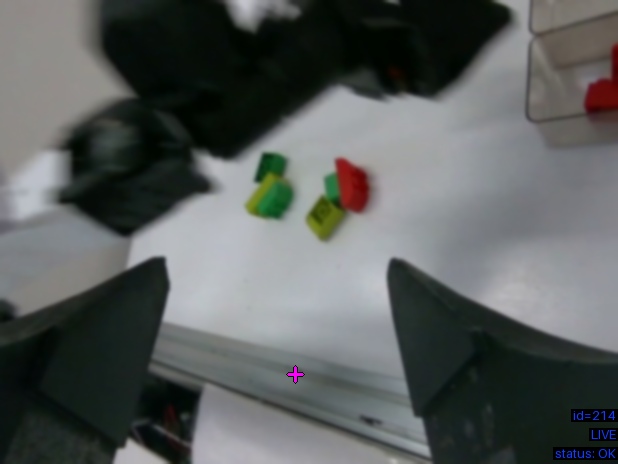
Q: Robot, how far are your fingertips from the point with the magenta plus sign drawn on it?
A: ~39.2 centimeters
